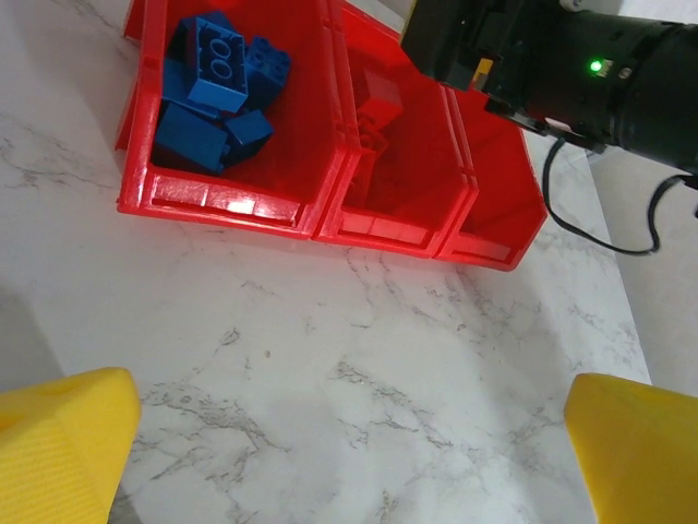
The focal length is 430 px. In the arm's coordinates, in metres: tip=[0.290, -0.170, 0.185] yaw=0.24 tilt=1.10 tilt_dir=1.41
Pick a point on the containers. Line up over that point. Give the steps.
Containers: at (316, 218)
Spot straight below the gripper: (148, 431)
Error right in the image ≈ 0.068 m
Error up in the image ≈ 0.133 m
Image right, in the arm's axes = (cos(yaw), sin(yaw)) = (cos(0.24), sin(0.24)) = (0.971, 0.238)
Image up, in the arm's axes = (-sin(yaw), cos(yaw)) = (-0.238, 0.971)
Move = error right · image right + error up · image up = 0.068 · (0.971, 0.238) + 0.133 · (-0.238, 0.971) = (0.034, 0.145) m
Target = tip + move = (0.290, -0.170) + (0.034, 0.145) = (0.324, -0.025) m
Distance to move = √(0.034² + 0.145²) = 0.149 m
Already lined up (within 0.02 m)? 0.149 ≥ 0.02, so no
